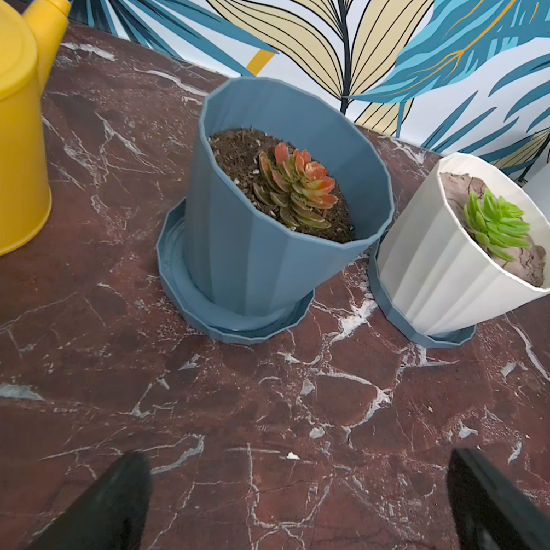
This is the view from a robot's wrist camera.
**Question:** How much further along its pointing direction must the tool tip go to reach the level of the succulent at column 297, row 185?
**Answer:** 0.178 meters

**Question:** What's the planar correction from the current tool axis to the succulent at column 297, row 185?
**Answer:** left by 0.001 meters / up by 0.016 meters

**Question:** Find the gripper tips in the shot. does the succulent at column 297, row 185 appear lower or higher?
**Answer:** higher

